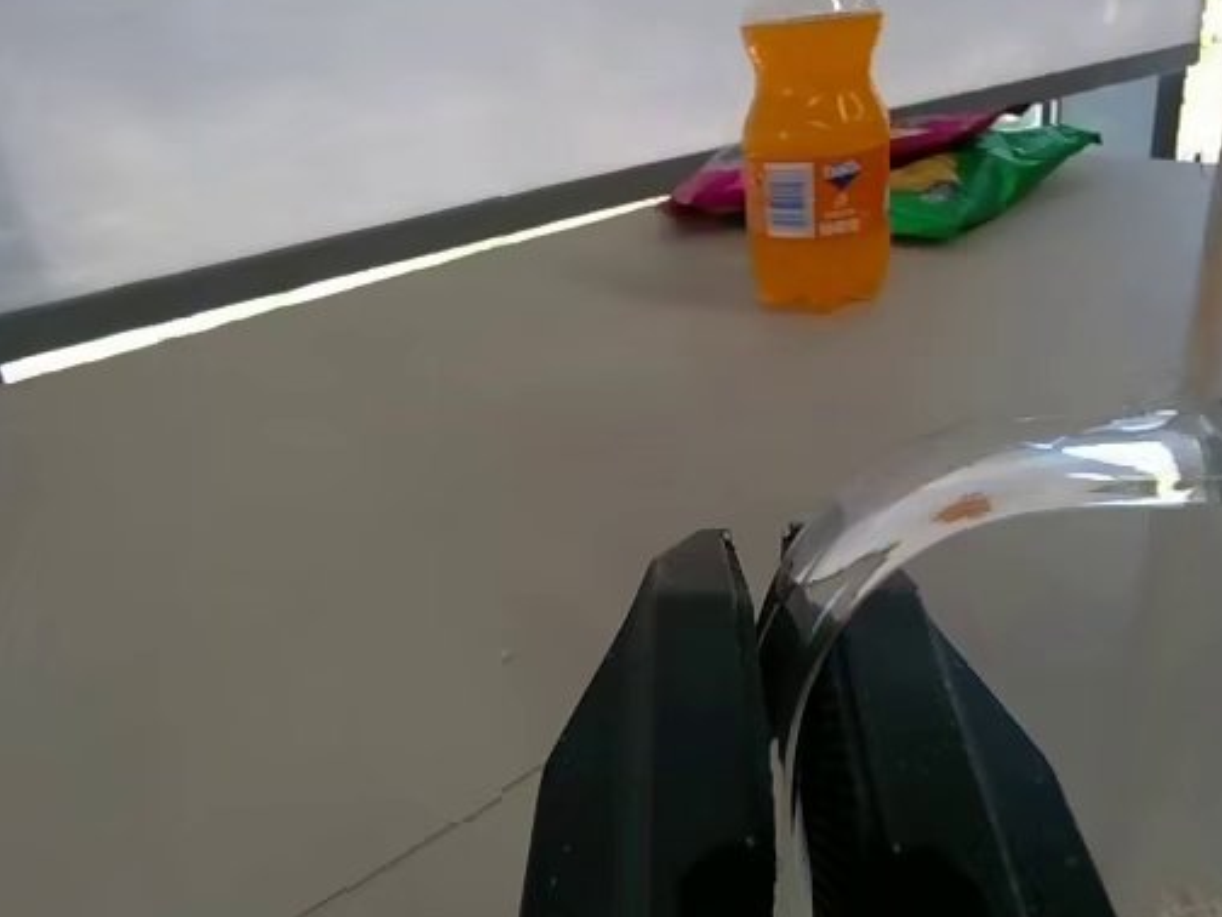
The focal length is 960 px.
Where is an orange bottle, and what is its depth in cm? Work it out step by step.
Pixel: (815, 132)
Opposite edges: (755, 103), (881, 103)
Size in the image = 881 − 755 = 126 px
True size ≈ 5.3 cm
Depth = focal length × true size / size in the image = 960 × 5.3 / 126 = 40.4 cm
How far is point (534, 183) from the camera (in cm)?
75.9
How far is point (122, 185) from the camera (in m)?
0.603
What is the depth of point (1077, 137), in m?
0.602
